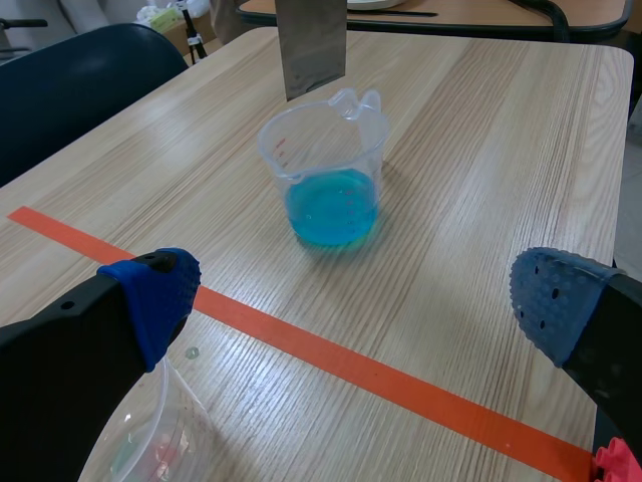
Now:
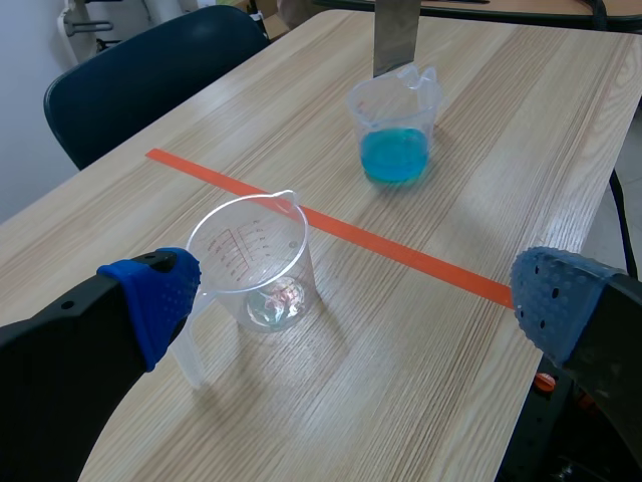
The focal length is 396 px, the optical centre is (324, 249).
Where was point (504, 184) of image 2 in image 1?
[481, 243]
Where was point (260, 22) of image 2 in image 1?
[199, 46]
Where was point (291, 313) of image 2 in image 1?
out of view
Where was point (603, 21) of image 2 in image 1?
[565, 32]
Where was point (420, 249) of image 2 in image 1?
[374, 355]
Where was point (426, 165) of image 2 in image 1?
[377, 219]
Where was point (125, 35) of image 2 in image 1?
hidden
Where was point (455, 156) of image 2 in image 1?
[414, 204]
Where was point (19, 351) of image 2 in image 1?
on the gripper
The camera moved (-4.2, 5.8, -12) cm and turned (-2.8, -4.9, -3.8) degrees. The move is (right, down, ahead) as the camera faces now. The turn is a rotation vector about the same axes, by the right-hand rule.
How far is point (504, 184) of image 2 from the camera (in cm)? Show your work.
Match in image 1: (481, 243)
Lens distortion: small
Corrected for the turn = (481, 243) rotated by (2.8, 4.9, 3.8) degrees = (523, 235)
Disparity in y = 235 - 184 = 51 px
Pixels from centre = 235 - 249 = -14 px
Depth = (focal length * move down - pixels from centre * move ahead) / disparity = (396 * 5.8 - (-14) * (-12)) / 51 = (2296.8 - 168) / 51 = 2128.8 / 51 = 41.7 cm
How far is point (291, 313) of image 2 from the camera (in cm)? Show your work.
Match in image 1: out of view, so can't triangulate
Estimated depth ≈ 33.3 cm
